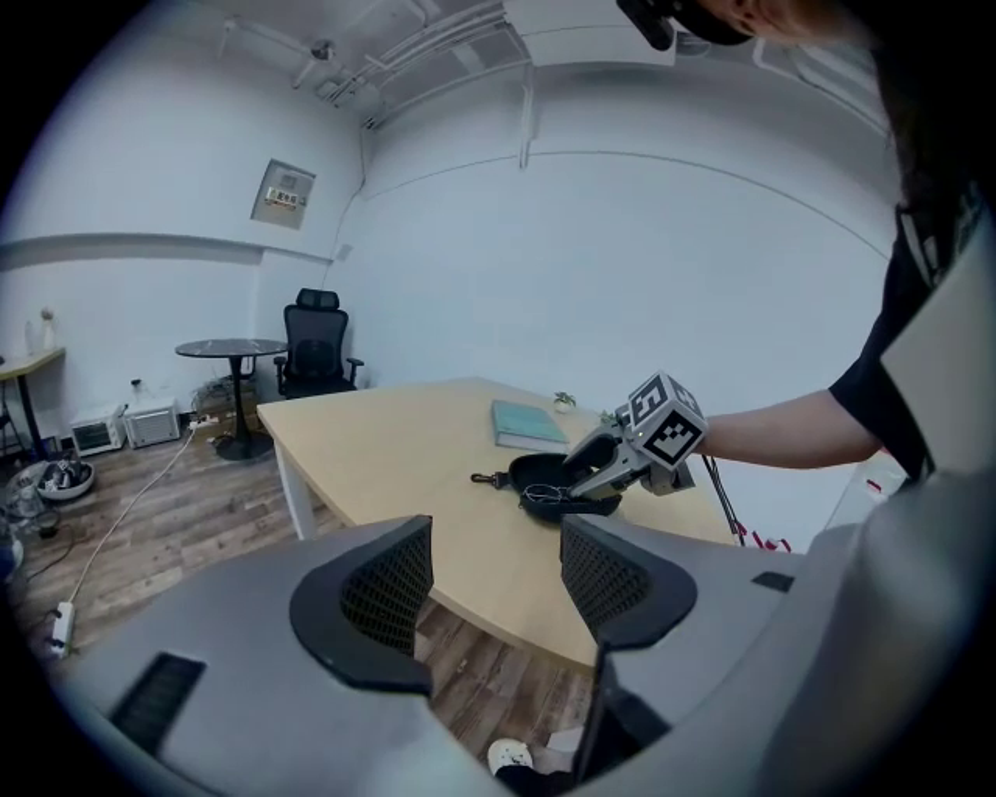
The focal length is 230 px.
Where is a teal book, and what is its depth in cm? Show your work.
Position in the image: (526, 427)
Edge pixels: (494, 422), (562, 432)
Size in pixels = sqrt((562 - 494)^2 + (432 - 422)^2) = 69 px
Actual size: about 17.3 cm
Distance from the camera = focal length * actual size / size in pixels = 230 * 17.3 / 69 = 57.7 cm
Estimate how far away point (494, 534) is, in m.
0.266
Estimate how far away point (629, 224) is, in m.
0.886
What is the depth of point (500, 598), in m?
0.184
